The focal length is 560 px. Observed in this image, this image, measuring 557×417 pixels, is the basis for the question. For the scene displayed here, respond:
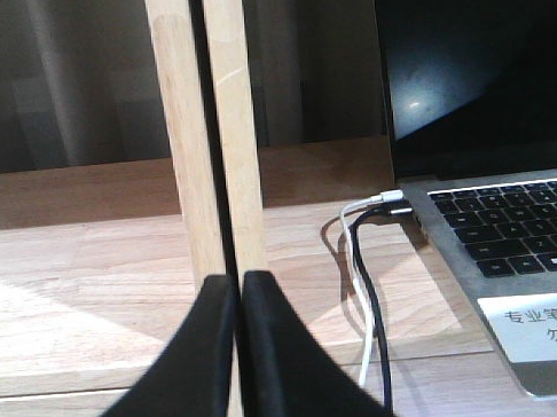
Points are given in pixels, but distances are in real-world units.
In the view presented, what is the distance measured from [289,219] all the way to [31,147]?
363 mm

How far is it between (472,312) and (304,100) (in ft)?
1.182

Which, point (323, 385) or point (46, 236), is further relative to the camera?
point (46, 236)

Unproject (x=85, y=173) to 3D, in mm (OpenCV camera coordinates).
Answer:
(-205, -37, 591)

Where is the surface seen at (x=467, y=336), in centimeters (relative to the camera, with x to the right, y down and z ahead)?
(10.8, 7.4, 34.7)

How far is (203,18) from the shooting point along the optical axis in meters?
0.248

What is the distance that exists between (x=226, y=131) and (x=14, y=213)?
1.101ft

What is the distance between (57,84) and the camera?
629mm

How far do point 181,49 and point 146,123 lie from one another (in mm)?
431

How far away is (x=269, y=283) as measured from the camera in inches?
4.43

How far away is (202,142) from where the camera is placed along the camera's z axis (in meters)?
0.269

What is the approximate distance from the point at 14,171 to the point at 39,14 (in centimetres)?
19.1

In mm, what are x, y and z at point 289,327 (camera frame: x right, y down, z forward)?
(2, 19, 95)

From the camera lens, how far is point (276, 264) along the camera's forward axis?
0.416m

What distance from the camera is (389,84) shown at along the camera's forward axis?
1.582 ft

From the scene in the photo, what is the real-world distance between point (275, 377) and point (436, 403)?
322 mm

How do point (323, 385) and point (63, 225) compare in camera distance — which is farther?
point (63, 225)

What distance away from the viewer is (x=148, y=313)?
37.2 centimetres

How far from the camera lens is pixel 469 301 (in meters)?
0.351

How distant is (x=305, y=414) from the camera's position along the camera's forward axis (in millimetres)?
71

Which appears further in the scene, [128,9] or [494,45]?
[128,9]

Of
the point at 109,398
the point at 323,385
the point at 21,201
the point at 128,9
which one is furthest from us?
the point at 128,9

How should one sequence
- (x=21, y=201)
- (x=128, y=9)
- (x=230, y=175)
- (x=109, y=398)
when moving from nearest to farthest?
(x=230, y=175) → (x=109, y=398) → (x=21, y=201) → (x=128, y=9)
